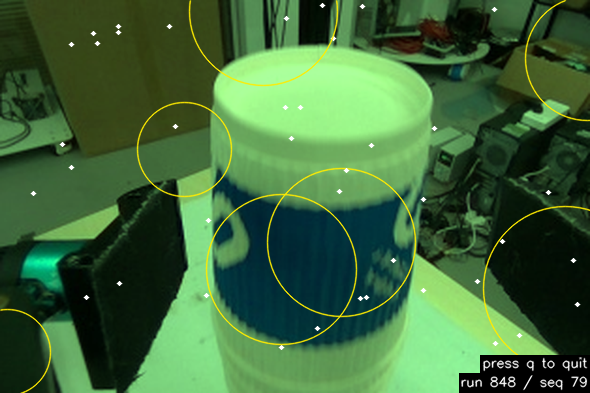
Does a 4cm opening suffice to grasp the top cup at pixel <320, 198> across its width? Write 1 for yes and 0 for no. 0
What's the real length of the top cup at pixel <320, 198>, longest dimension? approximately 9.3cm
